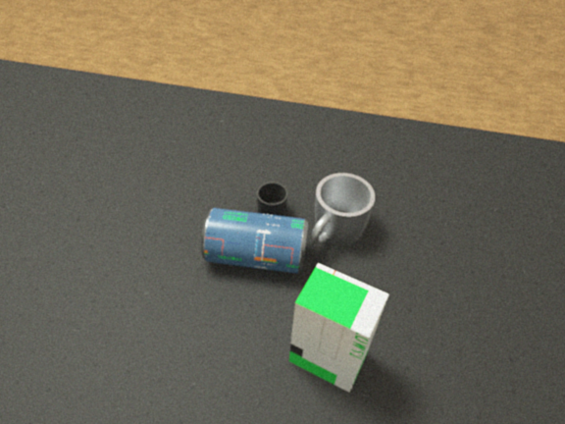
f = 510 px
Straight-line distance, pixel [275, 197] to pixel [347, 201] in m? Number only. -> 0.098
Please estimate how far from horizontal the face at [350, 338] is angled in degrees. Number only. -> 90
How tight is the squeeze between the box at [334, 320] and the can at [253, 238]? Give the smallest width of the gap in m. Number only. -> 0.057
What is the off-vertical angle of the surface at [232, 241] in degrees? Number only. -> 44
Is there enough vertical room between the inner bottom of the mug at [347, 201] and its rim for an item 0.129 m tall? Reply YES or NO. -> NO
